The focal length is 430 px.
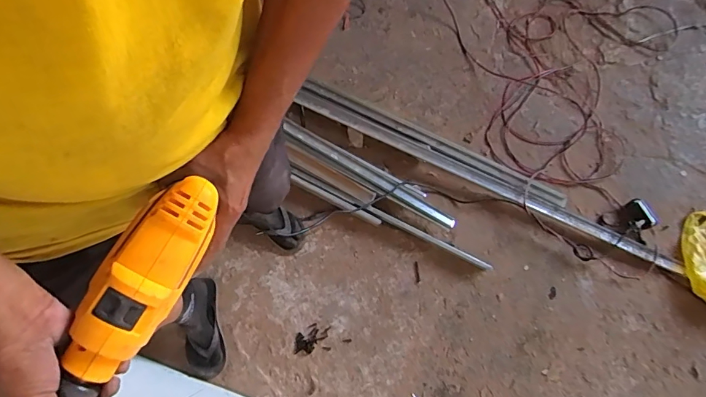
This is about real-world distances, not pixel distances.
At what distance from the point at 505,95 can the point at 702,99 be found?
68.8 centimetres

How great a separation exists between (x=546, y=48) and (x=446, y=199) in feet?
2.416

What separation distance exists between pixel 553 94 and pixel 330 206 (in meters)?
0.836

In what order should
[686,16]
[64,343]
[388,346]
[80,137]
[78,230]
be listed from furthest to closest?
[686,16] → [388,346] → [78,230] → [64,343] → [80,137]

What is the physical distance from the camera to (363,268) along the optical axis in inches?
47.15

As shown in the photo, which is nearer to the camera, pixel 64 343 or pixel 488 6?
pixel 64 343

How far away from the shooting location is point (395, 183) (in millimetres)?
1239

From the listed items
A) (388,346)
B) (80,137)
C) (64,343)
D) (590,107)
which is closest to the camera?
(80,137)

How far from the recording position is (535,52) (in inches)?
59.95

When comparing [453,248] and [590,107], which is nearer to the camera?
[453,248]

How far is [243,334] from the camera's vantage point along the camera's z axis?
109.7cm

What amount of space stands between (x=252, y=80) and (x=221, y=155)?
0.079m

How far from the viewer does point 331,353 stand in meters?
1.107

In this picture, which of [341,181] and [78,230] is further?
[341,181]

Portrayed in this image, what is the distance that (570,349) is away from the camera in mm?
1158

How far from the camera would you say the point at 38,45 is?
19.3cm

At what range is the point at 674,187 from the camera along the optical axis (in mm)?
1380

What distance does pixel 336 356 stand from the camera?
1.105 meters

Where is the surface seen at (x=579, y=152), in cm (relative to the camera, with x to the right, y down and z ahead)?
(72.4, -14.8, 139.9)

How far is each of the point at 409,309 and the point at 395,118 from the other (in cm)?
58.7

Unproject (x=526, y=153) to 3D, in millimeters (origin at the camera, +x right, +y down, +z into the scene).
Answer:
(551, -145, 1383)

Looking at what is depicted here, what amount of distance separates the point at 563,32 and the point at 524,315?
3.288ft

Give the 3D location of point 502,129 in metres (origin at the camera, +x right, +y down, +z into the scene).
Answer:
(0.487, -0.227, 1.415)
